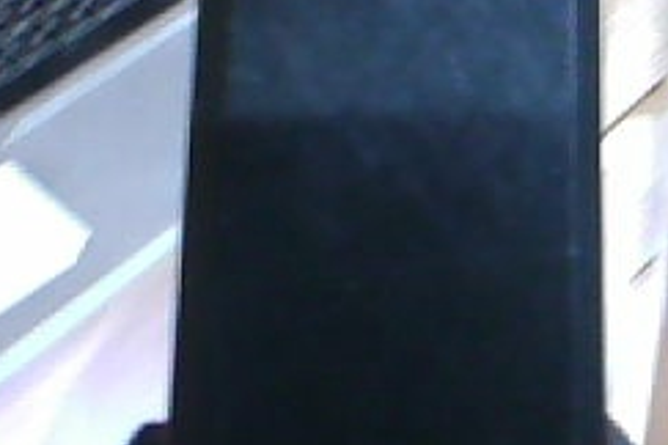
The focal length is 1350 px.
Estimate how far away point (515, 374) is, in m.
0.094
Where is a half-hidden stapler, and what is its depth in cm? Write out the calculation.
Location: (394, 234)
Edges: (180, 300), (600, 300)
Apparent size = 600 - 180 = 420 px
True size: about 3.0 cm
Distance = focal length * true size / apparent size = 1350 * 3.0 / 420 = 9.6 cm
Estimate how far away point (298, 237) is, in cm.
9.6
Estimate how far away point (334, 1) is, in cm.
10.3
